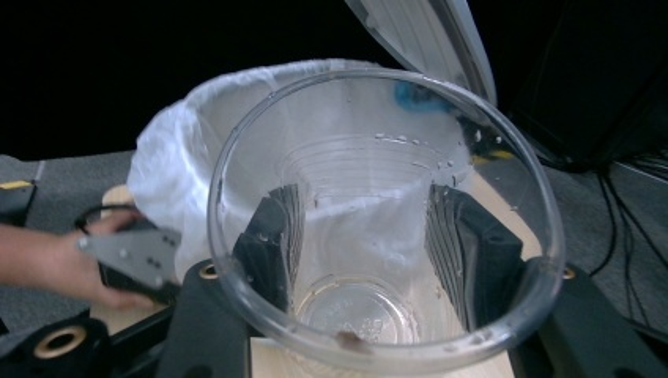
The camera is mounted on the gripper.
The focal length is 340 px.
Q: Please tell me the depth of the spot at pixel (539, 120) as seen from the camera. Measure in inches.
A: 63.5 inches
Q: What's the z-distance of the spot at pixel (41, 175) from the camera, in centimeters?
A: 136.2 centimeters
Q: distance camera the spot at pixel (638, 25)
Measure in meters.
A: 1.171 meters
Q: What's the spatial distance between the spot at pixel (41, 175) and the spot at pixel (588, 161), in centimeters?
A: 233.7 centimeters
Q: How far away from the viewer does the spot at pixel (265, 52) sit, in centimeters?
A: 110.9 centimeters
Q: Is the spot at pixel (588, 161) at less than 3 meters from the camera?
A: yes
